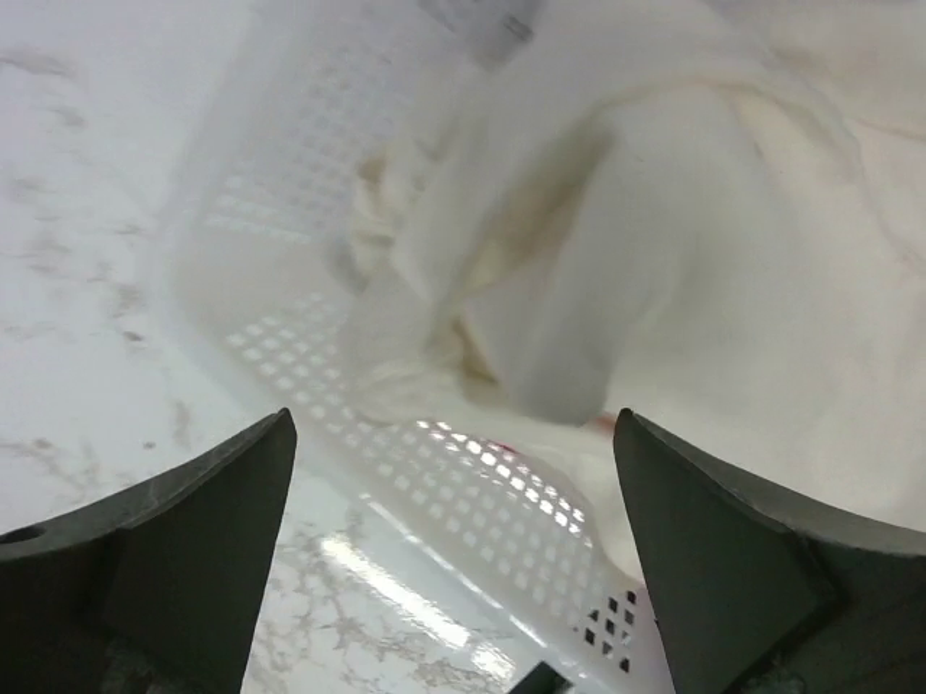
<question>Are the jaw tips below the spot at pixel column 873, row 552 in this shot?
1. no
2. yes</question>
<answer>1. no</answer>
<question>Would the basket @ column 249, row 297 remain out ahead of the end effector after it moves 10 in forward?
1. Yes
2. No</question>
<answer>2. No</answer>
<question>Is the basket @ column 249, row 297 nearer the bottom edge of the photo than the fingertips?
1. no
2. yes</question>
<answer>1. no</answer>
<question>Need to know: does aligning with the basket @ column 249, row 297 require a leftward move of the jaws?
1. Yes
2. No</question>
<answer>1. Yes</answer>
